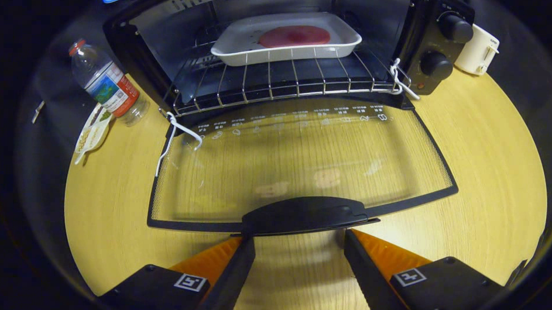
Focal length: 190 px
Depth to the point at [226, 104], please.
0.191 metres
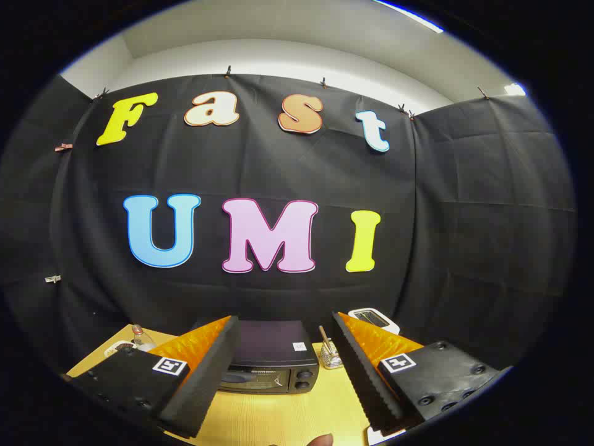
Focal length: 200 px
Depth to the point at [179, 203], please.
0.685 metres
